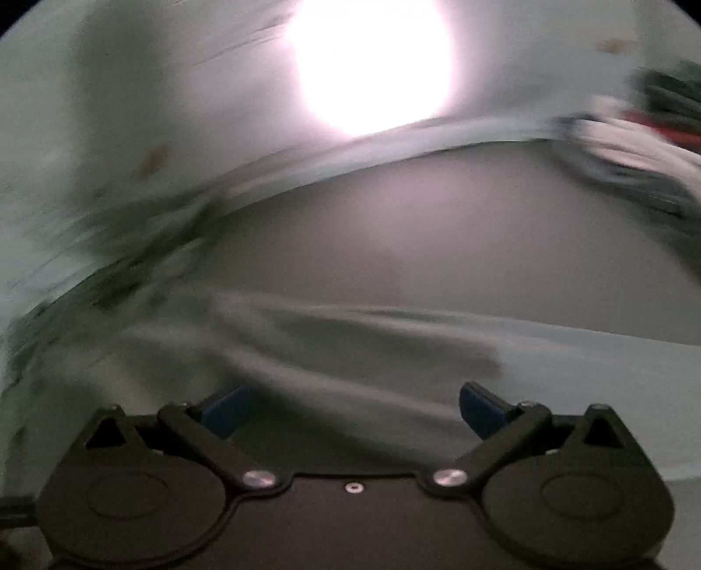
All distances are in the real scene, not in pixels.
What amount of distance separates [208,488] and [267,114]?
0.48 meters

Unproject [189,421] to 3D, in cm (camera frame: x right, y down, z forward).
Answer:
(-4.6, 3.2, 7.7)

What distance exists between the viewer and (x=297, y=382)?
0.23 m

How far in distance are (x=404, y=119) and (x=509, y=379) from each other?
1.449ft

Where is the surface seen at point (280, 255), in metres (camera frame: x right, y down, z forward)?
(-0.090, -0.056, 0.365)

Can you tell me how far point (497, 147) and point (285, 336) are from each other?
45.9cm

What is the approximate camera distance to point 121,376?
0.26 metres

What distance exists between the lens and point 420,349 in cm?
22.8

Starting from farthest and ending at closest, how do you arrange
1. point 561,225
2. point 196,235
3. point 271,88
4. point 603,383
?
point 196,235, point 271,88, point 561,225, point 603,383

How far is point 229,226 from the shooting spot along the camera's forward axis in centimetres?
46.0

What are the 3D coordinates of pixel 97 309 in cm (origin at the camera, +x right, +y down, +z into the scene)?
(-38.2, 0.7, 36.5)

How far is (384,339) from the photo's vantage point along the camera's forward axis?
24.0 centimetres

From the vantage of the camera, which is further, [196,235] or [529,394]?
[196,235]

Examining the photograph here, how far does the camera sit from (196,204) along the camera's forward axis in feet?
1.54

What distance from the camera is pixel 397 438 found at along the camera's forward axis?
0.18 m

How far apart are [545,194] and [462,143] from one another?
223 millimetres

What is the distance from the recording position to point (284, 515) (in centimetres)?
4.6

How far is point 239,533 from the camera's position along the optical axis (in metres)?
0.04

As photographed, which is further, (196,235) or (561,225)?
(196,235)

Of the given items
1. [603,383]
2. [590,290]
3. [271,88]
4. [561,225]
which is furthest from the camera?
[271,88]

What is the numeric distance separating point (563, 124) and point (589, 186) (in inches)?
4.03

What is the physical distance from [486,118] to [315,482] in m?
0.60

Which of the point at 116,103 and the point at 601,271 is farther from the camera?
the point at 116,103
